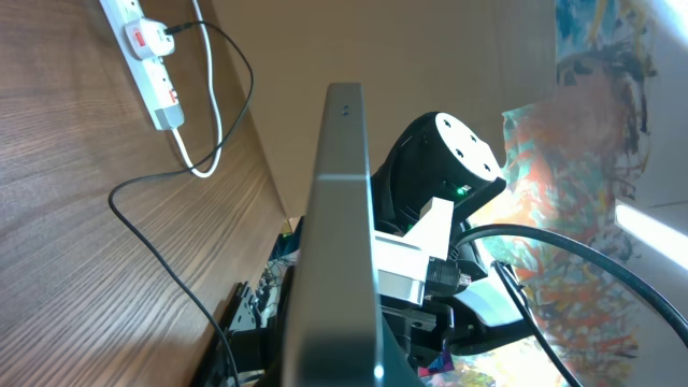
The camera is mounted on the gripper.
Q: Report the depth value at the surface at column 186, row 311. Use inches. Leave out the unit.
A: 19.9
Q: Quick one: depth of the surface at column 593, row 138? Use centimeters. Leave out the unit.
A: 236.2
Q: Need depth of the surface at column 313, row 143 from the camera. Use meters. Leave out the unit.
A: 0.955
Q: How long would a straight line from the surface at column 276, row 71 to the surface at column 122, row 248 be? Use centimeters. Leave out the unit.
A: 60.2
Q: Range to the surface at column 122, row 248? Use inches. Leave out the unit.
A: 16.3
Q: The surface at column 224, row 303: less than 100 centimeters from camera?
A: Yes.
